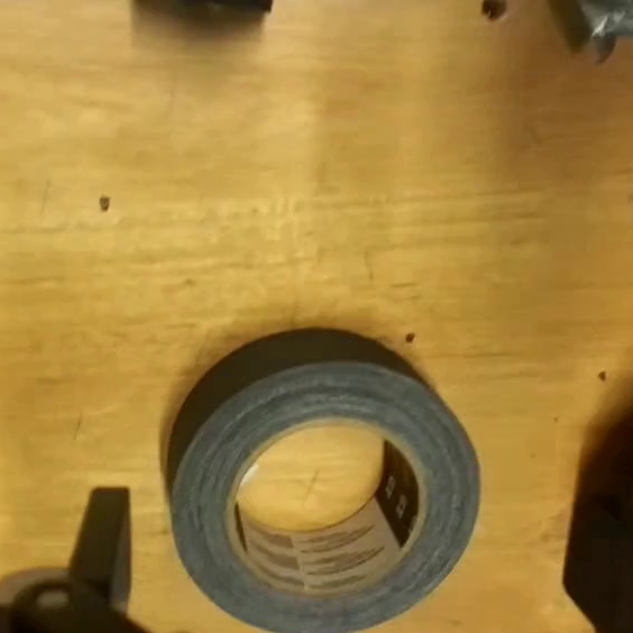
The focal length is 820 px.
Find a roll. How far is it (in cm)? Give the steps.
Pixel: (323, 581)
Edge pixels: (169, 500), (476, 463)
Size in the image = √((476 - 169)² + (500 - 463)²) = 309 px
Physical size ≈ 12.3 cm
Distance from the camera = focal length × physical size / size in the image = 820 × 12.3 / 309 = 32.6 cm
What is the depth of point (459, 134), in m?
0.329
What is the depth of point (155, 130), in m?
0.323
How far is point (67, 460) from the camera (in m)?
0.374
